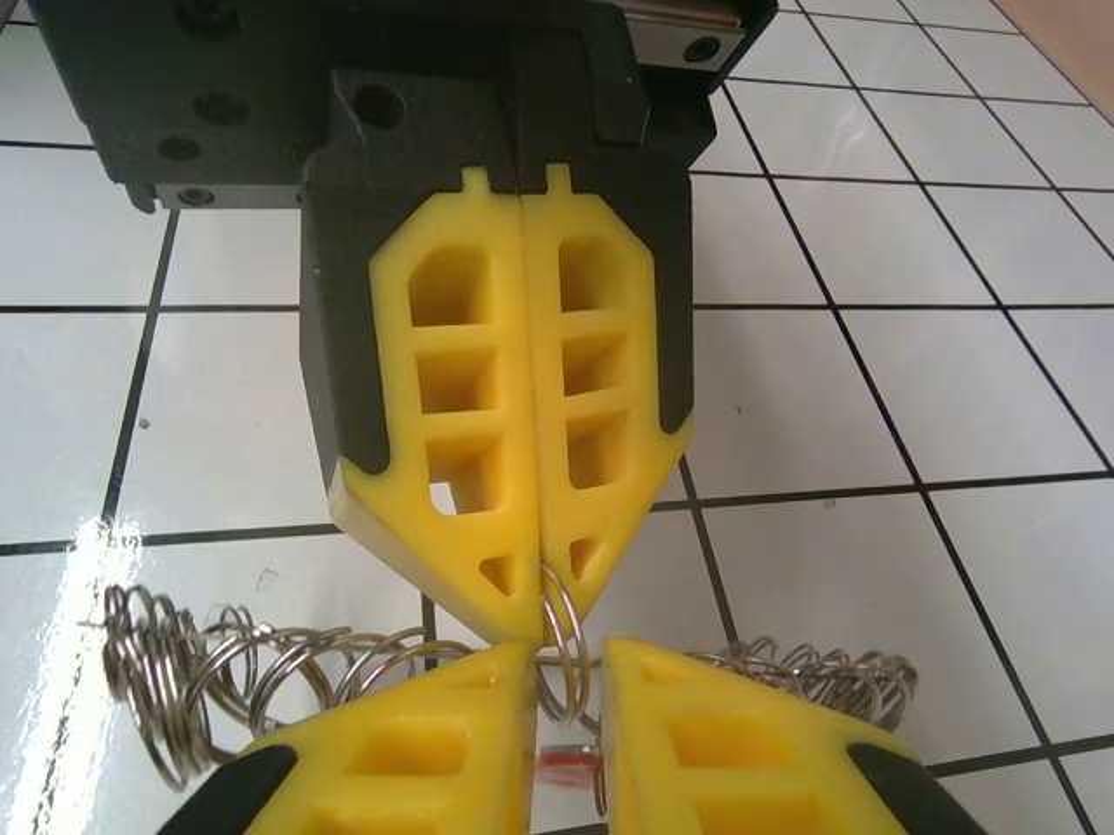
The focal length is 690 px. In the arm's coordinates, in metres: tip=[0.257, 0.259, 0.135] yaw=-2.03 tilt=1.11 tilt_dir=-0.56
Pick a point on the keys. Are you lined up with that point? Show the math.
Keys: at (561, 762)
Where the gripper would land if lowered straight down: (481, 807)
Error right in the image ≈ 0.023 m
Error up in the image ≈ 0.012 m
Image right, in the arm's axes = (cos(yaw), sin(yaw)) = (cos(-2.03), sin(-2.03)) = (-0.443, -0.896)
Image up, in the arm's axes = (-sin(yaw), cos(yaw)) = (0.896, -0.443)
Move = error right × image right + error up × image up = 0.023 × (-0.443, -0.896) + 0.012 × (0.896, -0.443) = (0.001, -0.026) m
Target = tip + move = (0.257, 0.259) + (0.001, -0.026) = (0.258, 0.233) m
Length of the move = √(0.001² + (-0.026)²) = 0.026 m
Lined up (within 0.02 m)? 0.026 ≥ 0.02, so no
